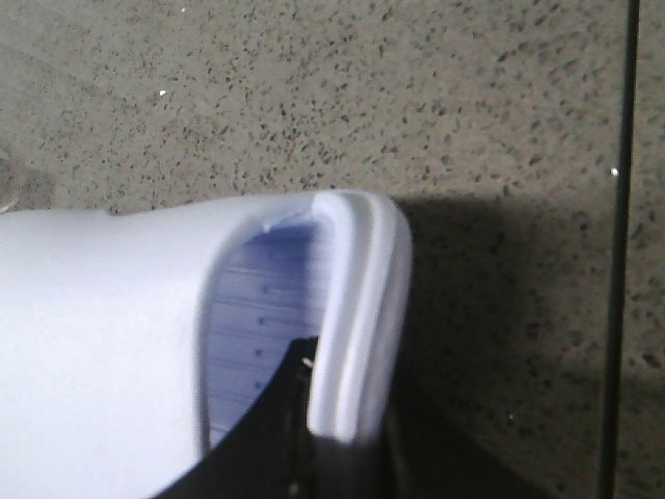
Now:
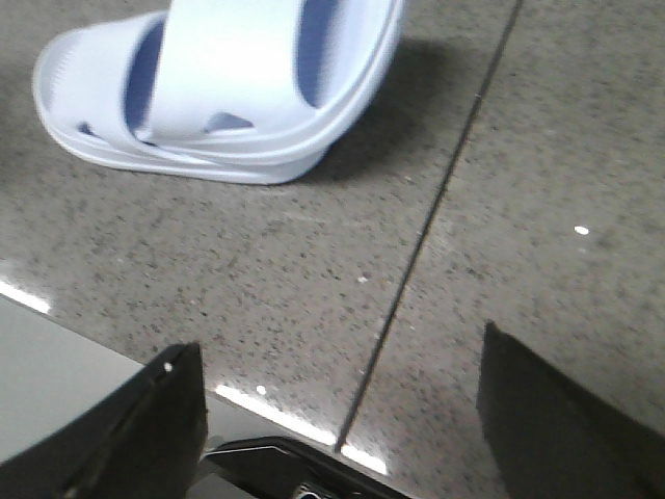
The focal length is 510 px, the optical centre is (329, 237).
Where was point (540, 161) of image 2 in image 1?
out of view
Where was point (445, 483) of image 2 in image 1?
out of view
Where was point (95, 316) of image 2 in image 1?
out of view
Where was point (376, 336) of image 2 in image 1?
out of view
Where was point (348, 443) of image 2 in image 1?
out of view
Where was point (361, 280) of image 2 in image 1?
out of view
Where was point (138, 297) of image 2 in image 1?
out of view
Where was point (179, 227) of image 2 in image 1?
out of view
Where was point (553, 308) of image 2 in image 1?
out of view
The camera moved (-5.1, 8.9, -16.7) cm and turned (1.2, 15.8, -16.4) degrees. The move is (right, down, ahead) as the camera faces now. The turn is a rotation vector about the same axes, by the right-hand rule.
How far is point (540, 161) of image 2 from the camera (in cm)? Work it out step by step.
Same point in image 1: out of view, so can't triangulate
Estimated depth ≈ 27.8 cm
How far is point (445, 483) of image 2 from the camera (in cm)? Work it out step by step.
Same point in image 1: out of view, so can't triangulate
Estimated depth ≈ 23.5 cm
